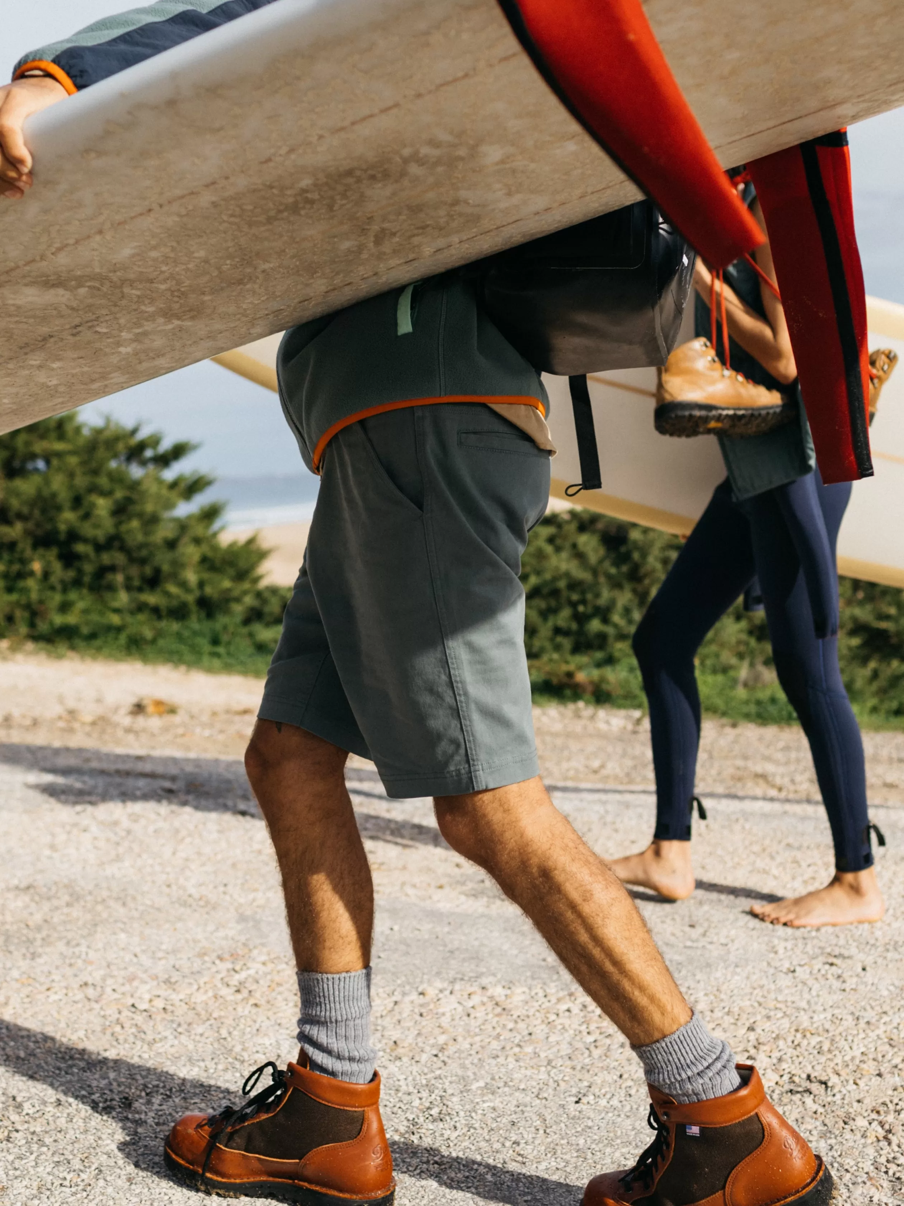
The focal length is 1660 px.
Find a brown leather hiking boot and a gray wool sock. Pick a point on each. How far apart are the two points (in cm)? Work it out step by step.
Brown leather hiking boot: pixel (714, 397), depth ≈ 291.5 cm
Gray wool sock: pixel (337, 1024), depth ≈ 204.4 cm
Difference across the image ≈ 106.5 cm
Depth difference = 291.5 - 204.4 = 87.1 cm
Straight-line distance = √(difference across the image² + depth difference²) = √(106.5² + 87.1²) = 137.6 cm
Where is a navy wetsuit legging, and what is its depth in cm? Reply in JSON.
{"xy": [793, 651], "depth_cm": 294.4}
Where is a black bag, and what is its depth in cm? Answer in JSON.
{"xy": [593, 304], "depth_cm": 193.7}
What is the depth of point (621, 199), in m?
1.915
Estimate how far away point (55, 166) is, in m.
1.864
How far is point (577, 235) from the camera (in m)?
1.950
